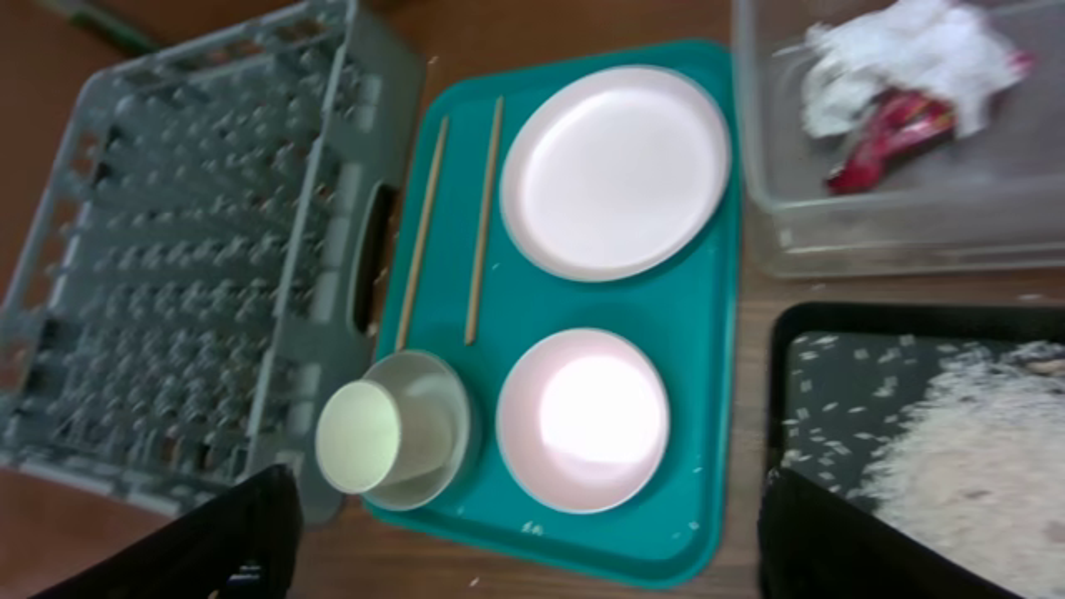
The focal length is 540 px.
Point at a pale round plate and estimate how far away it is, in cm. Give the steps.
Location: (619, 157)
Edge pixels: (507, 227), (723, 119)
Apparent span = √((723 - 507)² + (227 - 119)²) = 241 px
Real span ≈ 18.7 cm
Distance from the camera = focal length × real span / apparent span = 540 × 18.7 / 241 = 41.9 cm
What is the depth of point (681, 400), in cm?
38.0
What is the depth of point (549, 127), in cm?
47.0
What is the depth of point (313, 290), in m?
0.472
